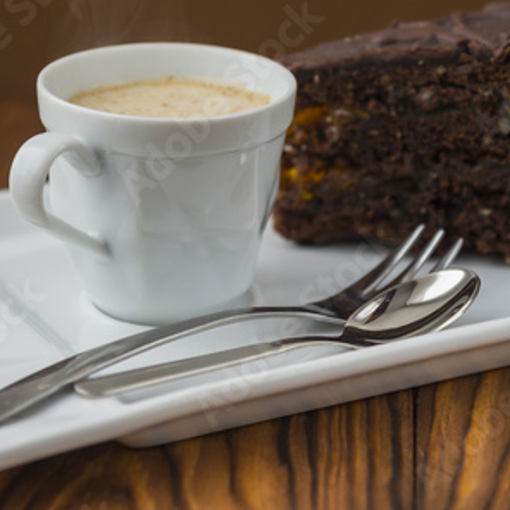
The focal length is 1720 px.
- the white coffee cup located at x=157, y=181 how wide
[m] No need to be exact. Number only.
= 0.07
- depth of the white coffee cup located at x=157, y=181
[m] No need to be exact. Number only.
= 0.43
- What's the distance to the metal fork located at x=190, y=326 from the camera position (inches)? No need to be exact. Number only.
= 17
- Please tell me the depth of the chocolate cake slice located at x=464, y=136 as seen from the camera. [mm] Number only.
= 487
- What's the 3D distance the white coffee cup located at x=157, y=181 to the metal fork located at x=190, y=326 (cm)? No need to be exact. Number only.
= 4
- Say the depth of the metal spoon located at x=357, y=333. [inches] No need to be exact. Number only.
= 17
